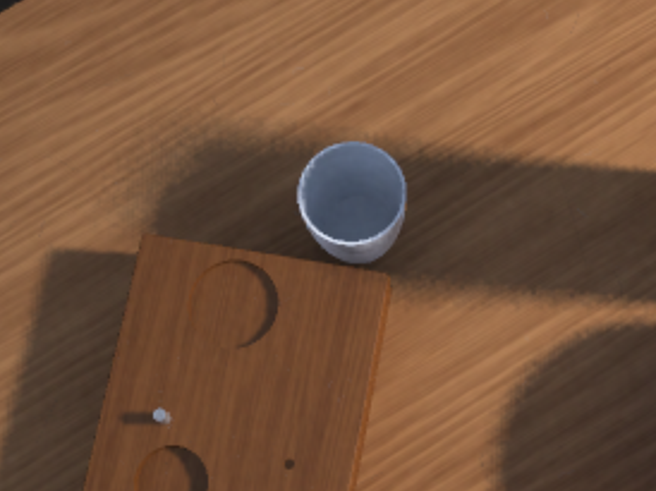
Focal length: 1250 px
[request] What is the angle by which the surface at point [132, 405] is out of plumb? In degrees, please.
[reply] 90°
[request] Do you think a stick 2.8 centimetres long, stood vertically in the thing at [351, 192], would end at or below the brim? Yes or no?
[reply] yes
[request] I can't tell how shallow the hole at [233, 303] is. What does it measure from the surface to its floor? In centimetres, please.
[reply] 0.4 centimetres
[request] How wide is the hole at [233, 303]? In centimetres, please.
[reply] 4.3 centimetres
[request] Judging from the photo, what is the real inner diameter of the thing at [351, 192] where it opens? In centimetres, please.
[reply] 4.7 centimetres
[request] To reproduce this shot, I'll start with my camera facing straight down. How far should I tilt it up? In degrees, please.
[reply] 17°
